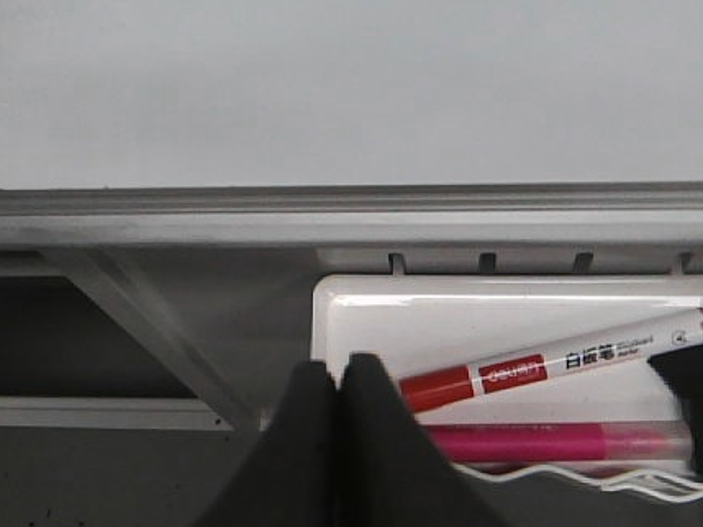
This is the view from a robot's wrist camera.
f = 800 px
Quick check: how far is the spot at (377, 225) from the spot at (364, 444), in cm? Tell me briefly.
Around 14.6 cm, point to point.
Depth check: which is nearer the camera, the spot at (25, 447) or the spot at (364, 444)? Tell me briefly.
Looks like the spot at (364, 444).
What's the depth of the spot at (377, 225) in this frame, in cm? Tell me briefly.
23.3 cm or so.
farther from camera: the spot at (341, 421) or the spot at (567, 48)? Tell me briefly.
The spot at (567, 48) is deeper.
Please report the distance between the lens and the spot at (89, 185). In cm, please. Tell me briefly.
About 23.8 cm from the camera.
Estimate the distance that separates the spot at (567, 48) and the spot at (89, 185). In cm, please. Tell me briefly.
Around 14.1 cm, point to point.
